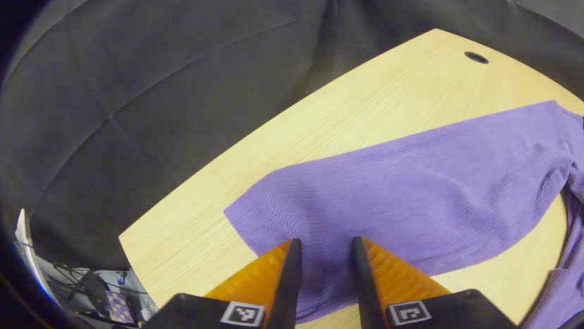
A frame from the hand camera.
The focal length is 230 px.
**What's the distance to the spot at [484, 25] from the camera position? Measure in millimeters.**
330 mm

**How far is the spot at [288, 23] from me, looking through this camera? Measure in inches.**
24.4 in

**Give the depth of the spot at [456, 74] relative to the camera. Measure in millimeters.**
280 mm

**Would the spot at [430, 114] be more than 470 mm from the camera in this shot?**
no

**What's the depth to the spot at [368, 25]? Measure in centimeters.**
68.9 cm

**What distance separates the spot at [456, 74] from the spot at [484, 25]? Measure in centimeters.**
36.3 cm

